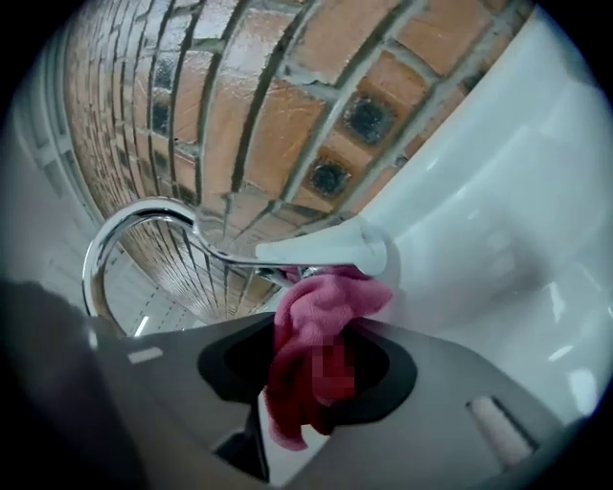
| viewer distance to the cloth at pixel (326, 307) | 8.0 centimeters |
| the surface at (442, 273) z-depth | 7.9 centimeters |
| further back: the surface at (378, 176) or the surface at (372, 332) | the surface at (378, 176) |
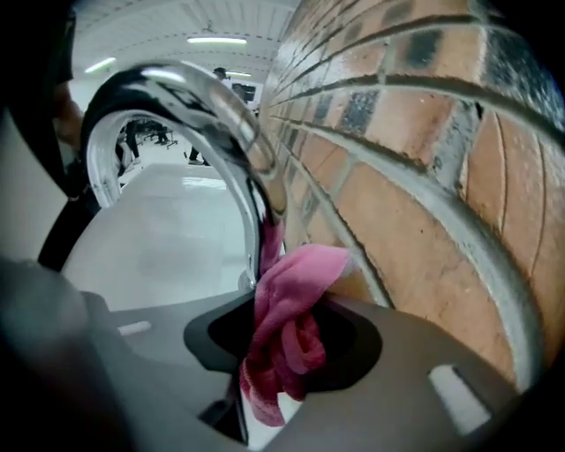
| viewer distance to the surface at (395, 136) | 6.3 centimeters |
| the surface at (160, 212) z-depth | 30.4 centimeters |
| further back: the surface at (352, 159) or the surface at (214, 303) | the surface at (352, 159) |
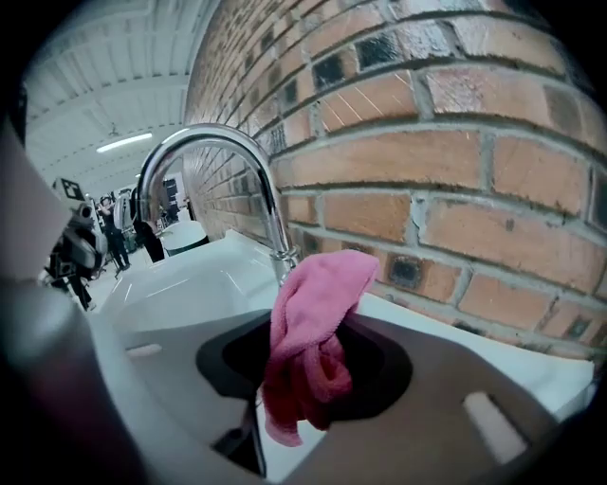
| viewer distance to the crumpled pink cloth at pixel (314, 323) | 8.1 centimeters |
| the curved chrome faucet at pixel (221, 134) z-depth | 9.9 centimeters |
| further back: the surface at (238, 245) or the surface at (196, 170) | the surface at (196, 170) |
